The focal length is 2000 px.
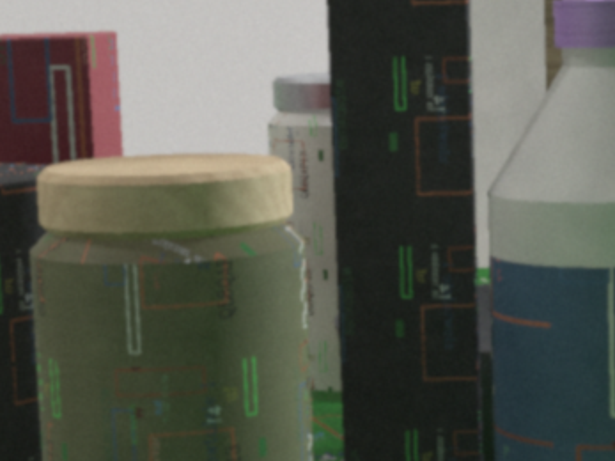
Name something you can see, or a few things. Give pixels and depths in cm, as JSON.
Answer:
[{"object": "jar", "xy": [176, 442], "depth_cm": 47.0}, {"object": "bottle", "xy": [614, 348], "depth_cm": 53.2}]

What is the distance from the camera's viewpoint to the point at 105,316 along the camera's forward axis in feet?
1.540

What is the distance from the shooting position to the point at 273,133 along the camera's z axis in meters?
0.874

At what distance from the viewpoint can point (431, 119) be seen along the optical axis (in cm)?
55.9

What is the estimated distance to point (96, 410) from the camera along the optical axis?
47.4 centimetres

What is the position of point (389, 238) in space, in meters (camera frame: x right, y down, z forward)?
(0.023, 0.002, 0.564)

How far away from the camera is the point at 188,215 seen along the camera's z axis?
0.467 meters

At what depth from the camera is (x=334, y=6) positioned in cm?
55.8

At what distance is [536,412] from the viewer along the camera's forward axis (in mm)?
545

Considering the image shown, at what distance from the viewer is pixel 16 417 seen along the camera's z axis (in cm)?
58.6
